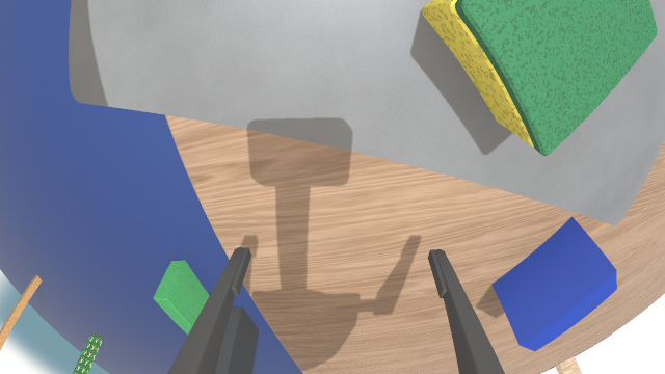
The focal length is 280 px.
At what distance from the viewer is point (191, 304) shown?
1.04 m

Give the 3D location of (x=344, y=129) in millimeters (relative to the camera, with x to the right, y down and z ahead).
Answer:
(5, -22, 104)

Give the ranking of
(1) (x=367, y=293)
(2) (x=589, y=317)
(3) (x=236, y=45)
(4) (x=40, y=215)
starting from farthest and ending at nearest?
(4) (x=40, y=215), (2) (x=589, y=317), (1) (x=367, y=293), (3) (x=236, y=45)

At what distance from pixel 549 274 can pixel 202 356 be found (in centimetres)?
18.4

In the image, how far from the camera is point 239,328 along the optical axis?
1.16 m

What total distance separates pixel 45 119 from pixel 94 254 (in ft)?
2.57

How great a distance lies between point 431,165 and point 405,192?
17 mm

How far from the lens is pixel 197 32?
8.1 centimetres

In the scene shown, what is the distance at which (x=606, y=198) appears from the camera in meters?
0.12

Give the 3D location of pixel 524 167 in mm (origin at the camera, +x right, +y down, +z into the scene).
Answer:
(94, -9, 112)

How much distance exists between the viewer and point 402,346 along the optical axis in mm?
203

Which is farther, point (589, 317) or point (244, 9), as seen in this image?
point (589, 317)

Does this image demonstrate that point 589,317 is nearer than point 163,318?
Yes

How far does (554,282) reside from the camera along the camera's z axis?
0.400 feet

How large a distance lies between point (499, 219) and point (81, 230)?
1668 millimetres

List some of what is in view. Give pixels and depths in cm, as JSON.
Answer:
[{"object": "block", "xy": [555, 286], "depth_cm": 12.0}, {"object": "sponge", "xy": [543, 57], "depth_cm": 5.5}]

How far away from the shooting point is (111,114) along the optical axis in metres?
0.72

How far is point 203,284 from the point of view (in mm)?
1165
